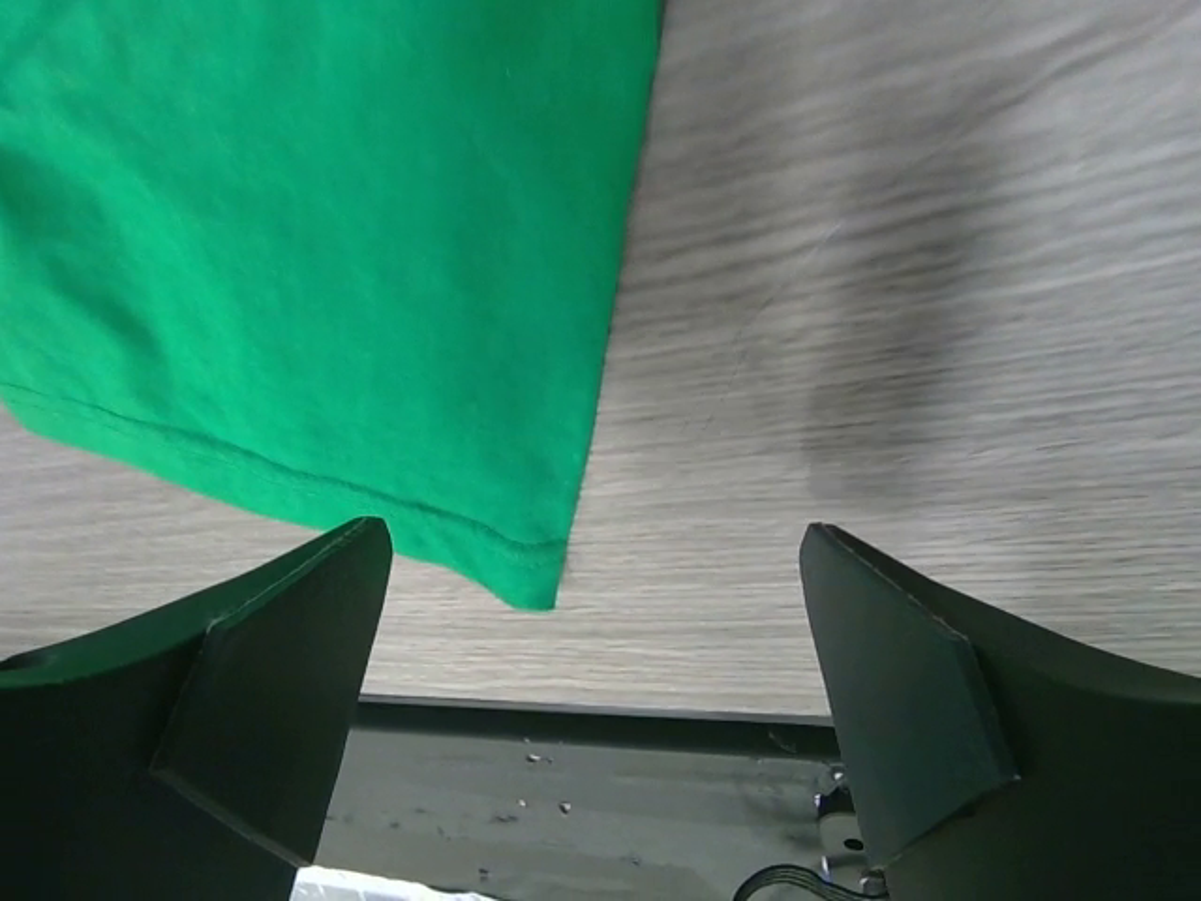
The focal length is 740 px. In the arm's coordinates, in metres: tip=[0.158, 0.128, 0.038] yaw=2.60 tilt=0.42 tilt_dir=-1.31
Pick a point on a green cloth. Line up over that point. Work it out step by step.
Green cloth: at (310, 233)
Spot straight below the gripper: (626, 467)
Error right in the picture ≈ -0.072 m
Error up in the picture ≈ 0.049 m
Picture right, in the arm's axes = (cos(yaw), sin(yaw)) = (cos(2.60), sin(2.60)) = (-0.857, 0.516)
Picture up, in the arm's axes = (-sin(yaw), cos(yaw)) = (-0.516, -0.857)
Move = error right × picture right + error up × picture up = -0.072 × (-0.857, 0.516) + 0.049 × (-0.516, -0.857) = (0.036, -0.079) m
Target = tip + move = (0.158, 0.128) + (0.036, -0.079) = (0.194, 0.049) m
Distance to move = √(0.036² + (-0.079)²) = 0.087 m
Lined up before the move (within 0.02 m)? 0.087 ≥ 0.02, so no
